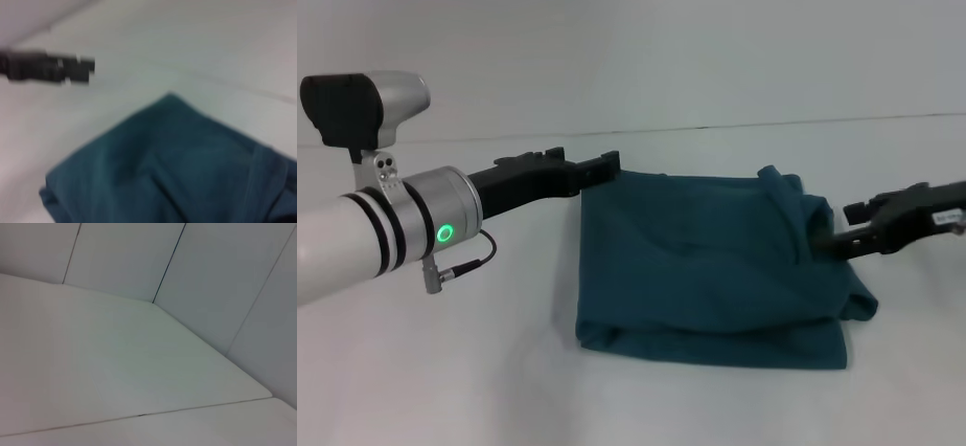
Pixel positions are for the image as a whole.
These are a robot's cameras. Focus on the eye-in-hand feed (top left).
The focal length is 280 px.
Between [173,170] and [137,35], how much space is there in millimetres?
404

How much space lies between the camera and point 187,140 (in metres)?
0.37

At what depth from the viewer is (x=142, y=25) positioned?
2.263 ft

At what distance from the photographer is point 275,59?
0.47 metres

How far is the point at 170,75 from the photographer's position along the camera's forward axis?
50.5 centimetres

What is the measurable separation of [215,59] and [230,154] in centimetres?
22.6

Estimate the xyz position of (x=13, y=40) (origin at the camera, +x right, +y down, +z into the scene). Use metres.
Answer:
(-0.386, -0.202, 0.798)

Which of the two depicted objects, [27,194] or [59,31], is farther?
[59,31]

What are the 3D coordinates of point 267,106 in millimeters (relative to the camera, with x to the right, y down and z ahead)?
(162, -8, 395)

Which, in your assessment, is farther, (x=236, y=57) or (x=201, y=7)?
(x=201, y=7)

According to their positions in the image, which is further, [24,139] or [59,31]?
[59,31]

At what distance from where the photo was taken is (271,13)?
1.940 feet

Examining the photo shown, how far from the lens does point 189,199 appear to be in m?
0.31

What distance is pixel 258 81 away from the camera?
1.441ft

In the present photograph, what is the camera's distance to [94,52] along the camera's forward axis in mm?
636

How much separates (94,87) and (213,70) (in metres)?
0.22

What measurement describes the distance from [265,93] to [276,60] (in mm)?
88
